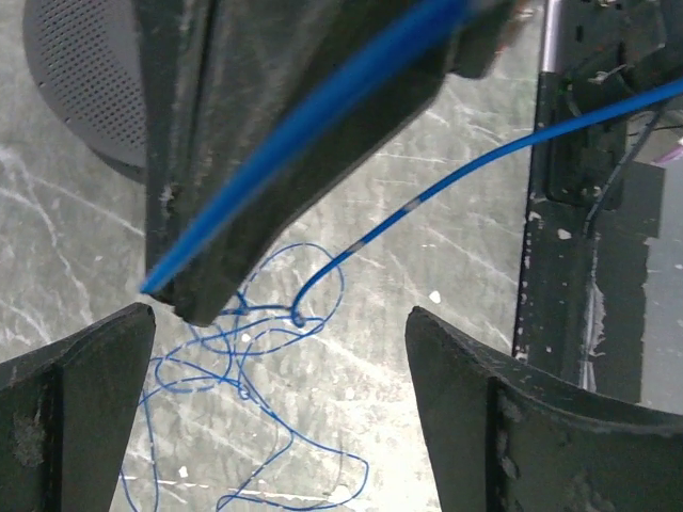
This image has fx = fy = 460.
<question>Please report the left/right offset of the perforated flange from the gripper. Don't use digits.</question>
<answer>left: fourteen centimetres</answer>
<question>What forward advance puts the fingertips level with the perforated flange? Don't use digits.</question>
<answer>twenty-three centimetres</answer>
